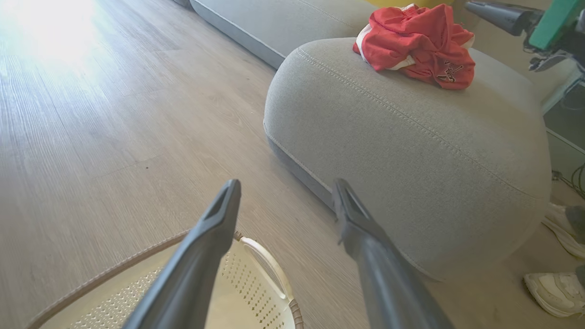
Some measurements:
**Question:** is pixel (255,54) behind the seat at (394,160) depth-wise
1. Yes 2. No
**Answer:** 1

